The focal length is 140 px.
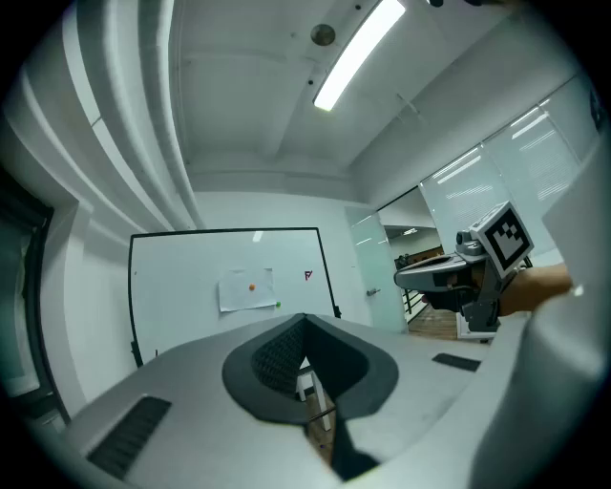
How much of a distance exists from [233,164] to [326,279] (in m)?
2.10

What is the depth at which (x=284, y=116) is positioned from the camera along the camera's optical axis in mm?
1481

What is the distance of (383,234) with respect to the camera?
272.1 cm

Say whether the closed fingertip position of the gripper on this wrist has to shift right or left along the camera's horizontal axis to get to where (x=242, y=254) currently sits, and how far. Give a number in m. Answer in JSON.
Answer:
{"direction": "left", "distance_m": 0.367}

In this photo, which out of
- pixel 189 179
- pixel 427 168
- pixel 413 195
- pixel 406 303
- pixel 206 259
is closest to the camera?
pixel 206 259

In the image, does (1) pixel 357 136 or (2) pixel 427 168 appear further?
(1) pixel 357 136

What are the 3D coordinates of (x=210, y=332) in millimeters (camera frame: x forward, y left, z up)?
(580, 480, -447)

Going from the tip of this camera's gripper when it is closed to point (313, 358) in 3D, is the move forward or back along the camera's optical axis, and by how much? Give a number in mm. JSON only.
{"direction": "back", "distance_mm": 20}

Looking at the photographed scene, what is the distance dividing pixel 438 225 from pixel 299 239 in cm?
224.4

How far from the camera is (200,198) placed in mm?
1480

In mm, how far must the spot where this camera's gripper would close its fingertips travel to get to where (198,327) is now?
796

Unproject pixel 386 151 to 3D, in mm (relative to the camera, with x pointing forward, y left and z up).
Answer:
(2282, -1547, 1792)

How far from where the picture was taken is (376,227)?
269.0cm

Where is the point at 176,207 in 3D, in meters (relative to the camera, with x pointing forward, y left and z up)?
(0.924, 1.060, 0.299)

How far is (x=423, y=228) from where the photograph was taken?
7.034 feet

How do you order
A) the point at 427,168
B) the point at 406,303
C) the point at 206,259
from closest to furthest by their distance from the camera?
the point at 206,259 → the point at 427,168 → the point at 406,303

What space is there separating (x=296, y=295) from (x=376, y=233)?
234.3cm

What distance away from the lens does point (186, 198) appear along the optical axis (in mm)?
791

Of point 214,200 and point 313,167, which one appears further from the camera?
point 313,167

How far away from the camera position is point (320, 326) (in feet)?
0.29

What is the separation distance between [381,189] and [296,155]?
1.80 metres

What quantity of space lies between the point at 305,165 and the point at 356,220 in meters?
1.40

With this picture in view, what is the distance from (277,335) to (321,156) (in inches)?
124.52

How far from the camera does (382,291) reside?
2219 mm

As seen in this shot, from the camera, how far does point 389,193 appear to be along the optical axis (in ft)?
8.09

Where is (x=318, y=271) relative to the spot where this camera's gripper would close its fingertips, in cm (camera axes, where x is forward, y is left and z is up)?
(85.5, -7.7, -13.4)

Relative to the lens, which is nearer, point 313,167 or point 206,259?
point 206,259
